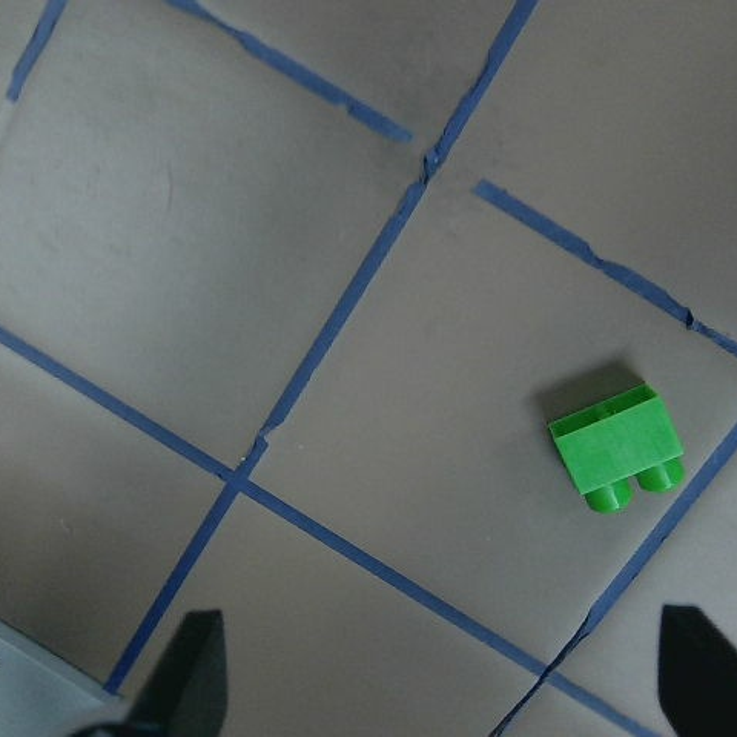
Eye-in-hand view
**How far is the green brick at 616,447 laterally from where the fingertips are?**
Right by 11.6 centimetres

